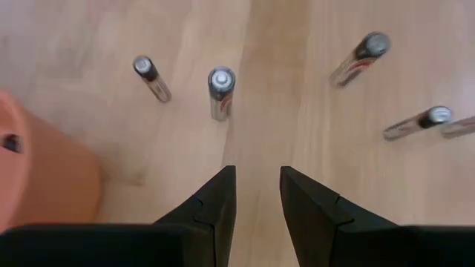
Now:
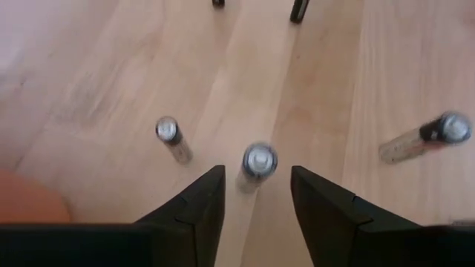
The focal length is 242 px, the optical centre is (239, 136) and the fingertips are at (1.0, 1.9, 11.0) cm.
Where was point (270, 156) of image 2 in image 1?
[228, 76]
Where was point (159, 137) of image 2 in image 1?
[137, 71]
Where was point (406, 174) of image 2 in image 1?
[352, 95]
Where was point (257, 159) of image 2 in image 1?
[218, 78]
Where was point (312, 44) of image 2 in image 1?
out of view
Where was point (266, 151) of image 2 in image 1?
[225, 73]
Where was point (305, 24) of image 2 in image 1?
out of view
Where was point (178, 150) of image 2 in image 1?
[156, 86]
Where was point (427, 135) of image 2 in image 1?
[357, 54]
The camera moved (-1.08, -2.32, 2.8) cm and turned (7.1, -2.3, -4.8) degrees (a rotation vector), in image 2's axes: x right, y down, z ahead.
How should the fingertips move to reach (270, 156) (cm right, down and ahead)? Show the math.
Same point in image 1: (228, 76)
Lens distortion: small
With the camera's turn undone = (228, 76) rotated by (-7.1, 2.3, 4.8) degrees = (242, 107)
Shift in y = 107 - 156 = -49 px
Pixels from centre = 107 - 136 = -29 px
Depth = (focal length × move down - pixels from centre × move ahead) / shift = (242 × (-2.32) - (-29) × 2.8) / (-49) = (-561.44 - (-81.2)) / (-49) = -480.24 / (-49) = 9.8 cm
Right of the camera = (x - centre x) × depth / focal length = (270 - 239) × 9.8 / 242 = 1.3 cm
Down from the camera = (y - centre y) × depth / focal length = (156 - 136) × 9.8 / 242 = 0.8 cm
Offset = (right, down, depth) - fingertips = (1.3, 0.8, 9.8) - (1.0, 1.9, 11.0) = (0.3, -1.1, -1.2) cm
Would the fingertips close on that exact spot? maybe
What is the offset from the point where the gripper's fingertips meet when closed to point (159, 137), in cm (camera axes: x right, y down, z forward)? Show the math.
Same point in image 1: (137, 71)
Lens distortion: small
With the camera's turn undone = (137, 71) rotated by (-7.1, 2.3, 4.8) degrees = (155, 95)
Shift in y = 95 - 137 = -42 px
Pixels from centre = 95 - 136 = -41 px
Depth = (focal length × move down - pixels from centre × move ahead) / shift = (242 × (-2.32) - (-41) × 2.8) / (-42) = (-561.44 - (-114.8)) / (-42) = -446.64 / (-42) = 10.6 cm
Right of the camera = (x - centre x) × depth / focal length = (159 - 239) × 10.6 / 242 = -3.5 cm
Down from the camera = (y - centre y) × depth / focal length = (137 - 136) × 10.6 / 242 = 0.0 cm
Offset = (right, down, depth) - fingertips = (-3.5, 0.0, 10.6) - (1.0, 1.9, 11.0) = (-4.5, -1.9, -0.4) cm
Would the fingertips close on that exact spot? no
